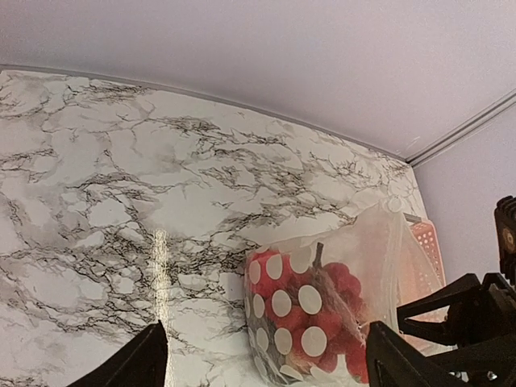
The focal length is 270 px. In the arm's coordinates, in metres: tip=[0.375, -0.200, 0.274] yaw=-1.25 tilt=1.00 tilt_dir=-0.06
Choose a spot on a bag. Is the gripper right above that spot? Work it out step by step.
Bag: at (318, 288)
Where the gripper would land: (161, 325)
Offset right in the picture ≈ 0.119 m
Offset up in the picture ≈ 0.041 m
Picture right, in the arm's axes = (cos(yaw), sin(yaw)) = (cos(-1.25), sin(-1.25)) = (0.315, -0.949)
Picture up, in the arm's axes = (-sin(yaw), cos(yaw)) = (0.949, 0.315)
Move = offset right · picture right + offset up · picture up = 0.119 · (0.315, -0.949) + 0.041 · (0.949, 0.315) = (0.076, -0.100) m
Target = tip + move = (0.375, -0.200) + (0.076, -0.100) = (0.451, -0.300) m
Distance to move = √(0.076² + (-0.100)²) = 0.126 m
Lined up (within 0.02 m)? 0.126 ≥ 0.02, so no
